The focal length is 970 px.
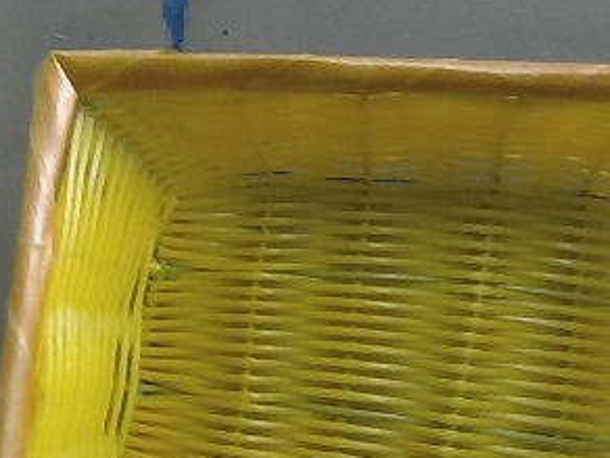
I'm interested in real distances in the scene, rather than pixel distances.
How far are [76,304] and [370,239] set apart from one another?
11.0 centimetres

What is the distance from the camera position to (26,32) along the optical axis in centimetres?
37.9

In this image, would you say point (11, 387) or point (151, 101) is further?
point (151, 101)

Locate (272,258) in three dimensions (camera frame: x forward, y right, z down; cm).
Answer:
(36.0, -1.2, 1.1)

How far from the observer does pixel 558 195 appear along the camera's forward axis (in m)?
0.356

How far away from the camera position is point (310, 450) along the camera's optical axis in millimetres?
355

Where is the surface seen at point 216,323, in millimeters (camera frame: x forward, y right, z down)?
(360, -33, 35)

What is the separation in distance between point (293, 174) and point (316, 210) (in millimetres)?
16

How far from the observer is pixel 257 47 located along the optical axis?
14.77 inches

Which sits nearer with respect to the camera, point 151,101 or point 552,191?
point 151,101

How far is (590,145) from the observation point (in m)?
0.332

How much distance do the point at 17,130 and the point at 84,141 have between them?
0.249 feet

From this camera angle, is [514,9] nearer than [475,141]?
No

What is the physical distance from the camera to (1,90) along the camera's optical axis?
37.8 cm

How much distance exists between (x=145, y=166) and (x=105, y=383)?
0.078m

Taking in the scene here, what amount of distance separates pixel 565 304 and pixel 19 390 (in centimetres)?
18.8

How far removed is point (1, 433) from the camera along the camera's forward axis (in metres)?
0.291

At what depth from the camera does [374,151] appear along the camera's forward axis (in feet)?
1.128

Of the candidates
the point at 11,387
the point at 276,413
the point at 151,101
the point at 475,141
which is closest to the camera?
the point at 11,387

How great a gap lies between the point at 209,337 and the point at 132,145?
78mm

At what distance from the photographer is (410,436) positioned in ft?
1.153

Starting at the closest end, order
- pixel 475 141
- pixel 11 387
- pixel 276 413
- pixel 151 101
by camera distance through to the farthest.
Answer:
pixel 11 387 < pixel 151 101 < pixel 475 141 < pixel 276 413

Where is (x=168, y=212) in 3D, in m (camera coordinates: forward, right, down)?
(0.360, -0.051, -0.006)
